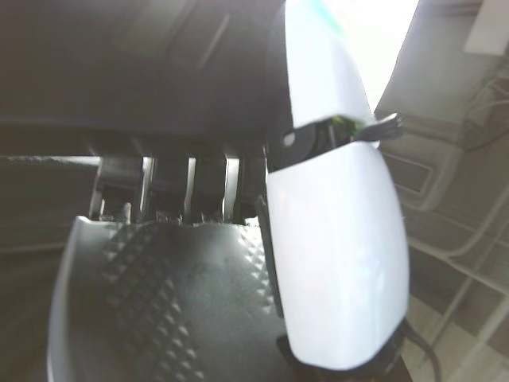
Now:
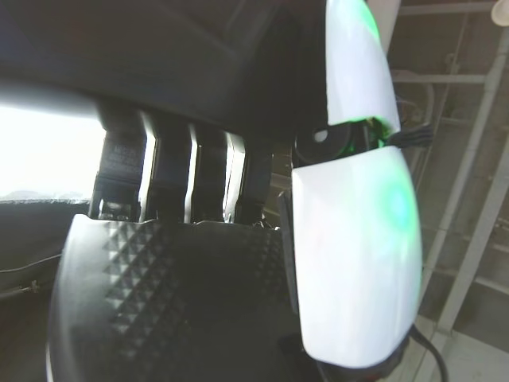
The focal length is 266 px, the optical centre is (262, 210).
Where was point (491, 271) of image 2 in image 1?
out of view
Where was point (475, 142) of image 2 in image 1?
out of view
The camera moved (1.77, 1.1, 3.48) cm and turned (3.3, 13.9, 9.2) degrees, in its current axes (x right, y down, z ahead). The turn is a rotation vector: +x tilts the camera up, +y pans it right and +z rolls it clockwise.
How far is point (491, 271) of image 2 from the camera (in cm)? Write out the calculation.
Match in image 1: out of view, so can't triangulate
Depth by eye: about 210.6 cm
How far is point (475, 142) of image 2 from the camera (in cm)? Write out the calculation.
Match in image 1: out of view, so can't triangulate
Depth by eye: about 171.9 cm
